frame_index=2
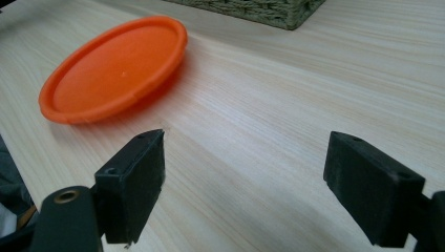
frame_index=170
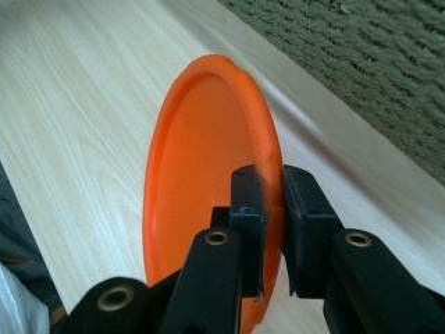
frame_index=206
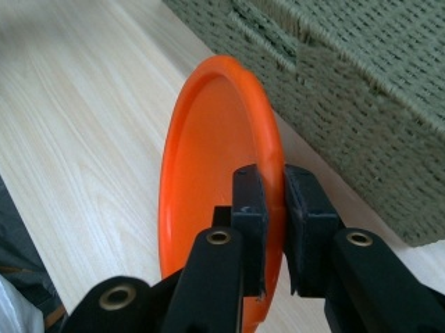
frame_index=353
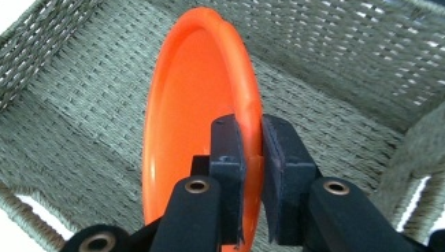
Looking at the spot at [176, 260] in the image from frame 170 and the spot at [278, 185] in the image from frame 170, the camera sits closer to the spot at [278, 185] in the image from frame 170.
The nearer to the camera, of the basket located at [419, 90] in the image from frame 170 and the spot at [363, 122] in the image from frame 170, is the basket located at [419, 90] in the image from frame 170.
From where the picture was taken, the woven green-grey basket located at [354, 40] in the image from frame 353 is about 253 millimeters away.
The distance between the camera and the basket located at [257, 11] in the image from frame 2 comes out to 226 millimeters.
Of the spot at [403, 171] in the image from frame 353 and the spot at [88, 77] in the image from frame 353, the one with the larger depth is the spot at [88, 77] in the image from frame 353.
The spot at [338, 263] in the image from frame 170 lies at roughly 63 millimeters from the camera.
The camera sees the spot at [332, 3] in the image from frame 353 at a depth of 234 millimeters.
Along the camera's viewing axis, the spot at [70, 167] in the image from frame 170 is 262 millimeters out.
